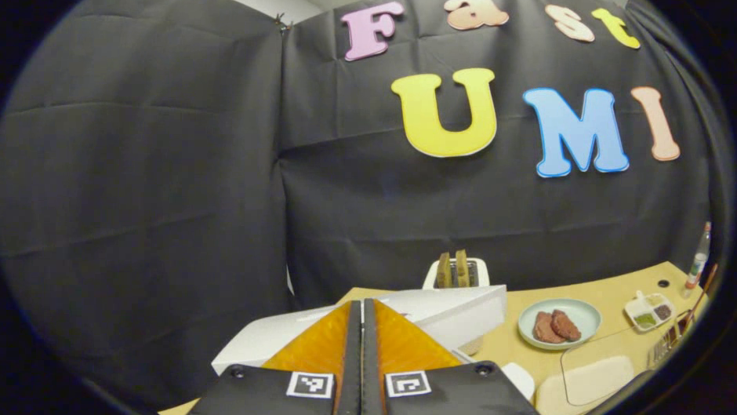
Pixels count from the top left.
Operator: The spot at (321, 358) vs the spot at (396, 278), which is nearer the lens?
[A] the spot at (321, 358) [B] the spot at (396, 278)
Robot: A
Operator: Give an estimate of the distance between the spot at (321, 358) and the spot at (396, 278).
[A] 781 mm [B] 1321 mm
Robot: A
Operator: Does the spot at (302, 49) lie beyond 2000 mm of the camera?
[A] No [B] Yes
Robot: A
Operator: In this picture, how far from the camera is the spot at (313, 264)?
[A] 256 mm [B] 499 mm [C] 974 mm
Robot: C
